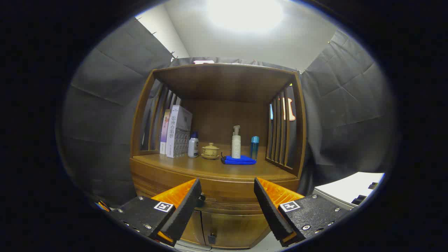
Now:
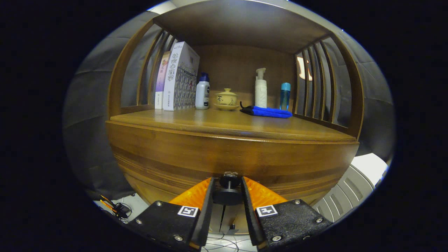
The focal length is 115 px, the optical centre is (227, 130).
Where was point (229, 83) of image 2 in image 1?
[214, 135]
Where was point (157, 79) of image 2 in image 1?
[161, 132]
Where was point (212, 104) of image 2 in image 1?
[200, 154]
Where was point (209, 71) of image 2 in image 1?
[199, 125]
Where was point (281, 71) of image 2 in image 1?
[256, 122]
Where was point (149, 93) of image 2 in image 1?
[157, 141]
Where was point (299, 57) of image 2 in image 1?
[271, 107]
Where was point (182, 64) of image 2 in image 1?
[179, 125]
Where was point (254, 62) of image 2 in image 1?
[235, 115]
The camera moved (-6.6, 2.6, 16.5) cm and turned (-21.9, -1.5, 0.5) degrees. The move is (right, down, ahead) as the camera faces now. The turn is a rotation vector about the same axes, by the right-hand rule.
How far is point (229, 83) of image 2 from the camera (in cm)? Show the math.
Match in image 1: (214, 135)
Lens distortion: too large to triangulate
Depth by eye ≈ 45.3 cm
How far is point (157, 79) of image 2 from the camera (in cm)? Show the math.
Match in image 1: (161, 132)
Lens distortion: too large to triangulate
Depth by eye ≈ 29.0 cm
